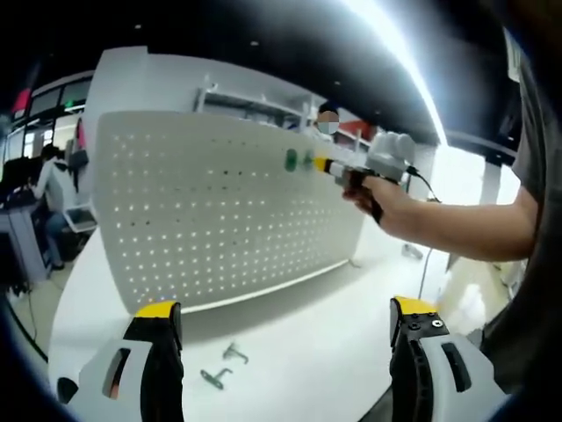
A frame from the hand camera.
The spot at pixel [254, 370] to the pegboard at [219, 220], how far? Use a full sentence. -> The actual distance between the spot at pixel [254, 370] and the pegboard at [219, 220] is close to 26.7 centimetres.
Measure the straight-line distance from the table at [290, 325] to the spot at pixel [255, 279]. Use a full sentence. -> The segment joining the table at [290, 325] and the spot at pixel [255, 279] has a length of 13.1 centimetres.
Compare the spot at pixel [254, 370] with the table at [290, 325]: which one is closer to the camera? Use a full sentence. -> Of the table at [290, 325] and the spot at pixel [254, 370], the one nearer the lens is the spot at pixel [254, 370].
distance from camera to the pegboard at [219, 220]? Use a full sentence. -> The camera is separated from the pegboard at [219, 220] by 30.7 centimetres.
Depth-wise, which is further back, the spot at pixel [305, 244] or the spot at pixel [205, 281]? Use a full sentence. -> Of the spot at pixel [305, 244] and the spot at pixel [205, 281], the one farther from the camera is the spot at pixel [305, 244].
